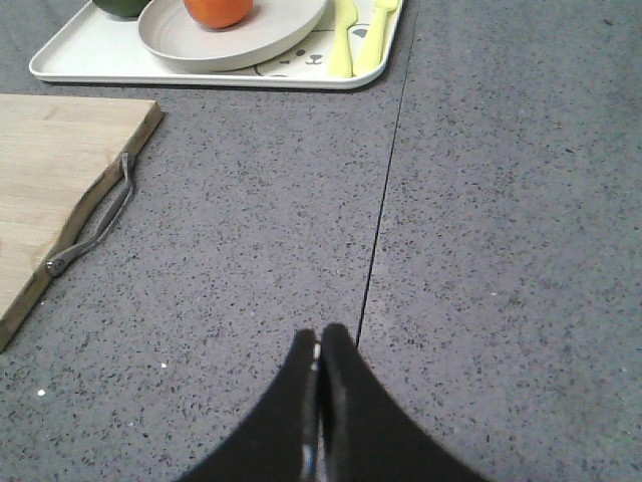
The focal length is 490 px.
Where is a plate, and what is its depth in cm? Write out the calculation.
Position in the image: (193, 47)
Edges: (139, 36), (305, 36)
Size in pixels = 305 - 139 = 166 px
Physical size ~ 16.9 cm
Distance = focal length * physical size / size in pixels = 490 * 16.9 / 166 = 49.9 cm
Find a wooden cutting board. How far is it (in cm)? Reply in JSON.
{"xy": [63, 145], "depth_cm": 41.5}
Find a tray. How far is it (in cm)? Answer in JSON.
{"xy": [96, 49], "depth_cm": 54.0}
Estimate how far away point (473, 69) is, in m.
0.43
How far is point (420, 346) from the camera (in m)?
0.27
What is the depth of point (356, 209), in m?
0.34
